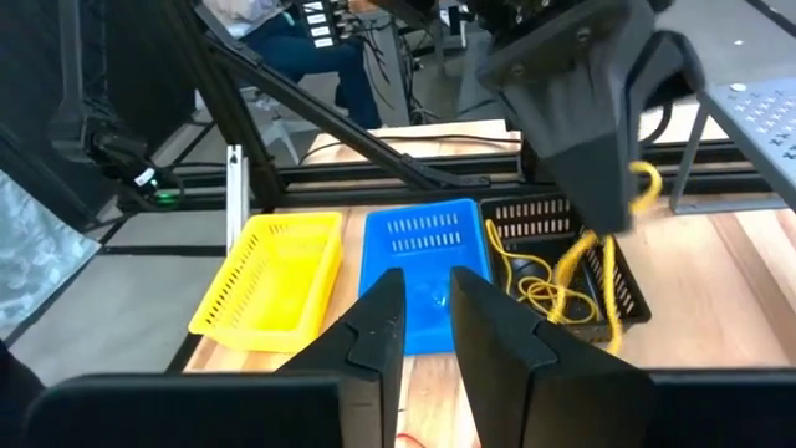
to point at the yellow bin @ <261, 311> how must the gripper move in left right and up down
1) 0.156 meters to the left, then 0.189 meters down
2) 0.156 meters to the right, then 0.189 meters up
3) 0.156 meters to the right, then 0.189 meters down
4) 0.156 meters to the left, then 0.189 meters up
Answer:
1
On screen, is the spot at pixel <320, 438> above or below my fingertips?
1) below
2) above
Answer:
1
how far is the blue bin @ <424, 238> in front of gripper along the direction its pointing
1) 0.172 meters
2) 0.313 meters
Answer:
2
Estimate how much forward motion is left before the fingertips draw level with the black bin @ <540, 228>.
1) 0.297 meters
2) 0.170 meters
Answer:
1
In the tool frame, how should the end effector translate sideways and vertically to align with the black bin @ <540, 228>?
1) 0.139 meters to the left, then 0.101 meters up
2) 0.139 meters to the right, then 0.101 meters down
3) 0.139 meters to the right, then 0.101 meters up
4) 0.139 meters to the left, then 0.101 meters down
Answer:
2
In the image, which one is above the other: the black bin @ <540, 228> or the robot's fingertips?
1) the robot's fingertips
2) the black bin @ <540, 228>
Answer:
2
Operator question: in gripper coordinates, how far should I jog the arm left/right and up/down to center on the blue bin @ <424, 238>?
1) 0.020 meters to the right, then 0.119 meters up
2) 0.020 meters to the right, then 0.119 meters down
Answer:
2
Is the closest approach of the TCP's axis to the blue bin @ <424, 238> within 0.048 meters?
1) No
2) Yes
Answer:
1
